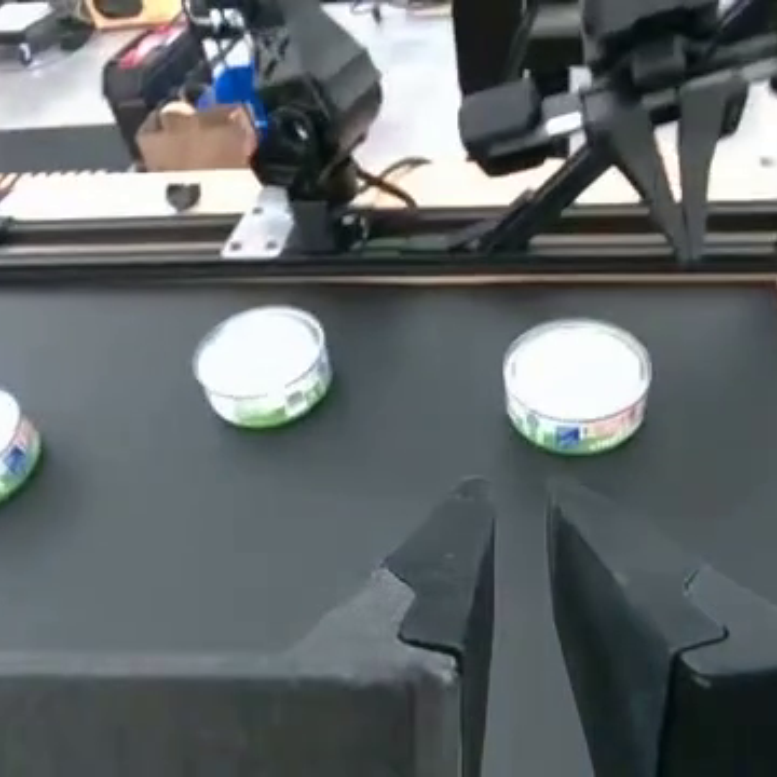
After a vertical flip of this frame, where would the white-topped tin at (260, 363) appear: left or right? Left.
Where, left or right, would the squat round tin at (577, 365) be in a top-bottom flipped copy of the picture? Right.
